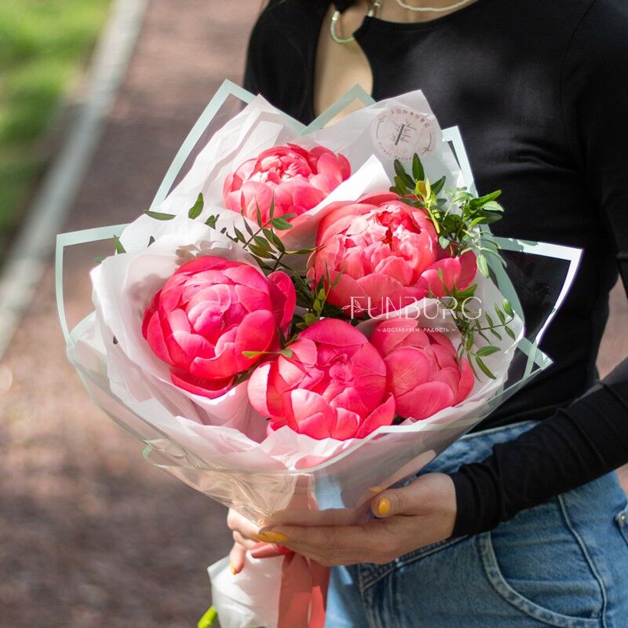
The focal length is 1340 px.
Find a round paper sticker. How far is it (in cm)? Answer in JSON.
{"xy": [403, 133], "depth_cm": 101.4}
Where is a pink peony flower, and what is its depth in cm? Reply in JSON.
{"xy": [384, 255], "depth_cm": 92.3}
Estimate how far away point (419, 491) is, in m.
1.071
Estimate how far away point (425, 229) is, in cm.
93.6
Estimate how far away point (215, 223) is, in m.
0.965
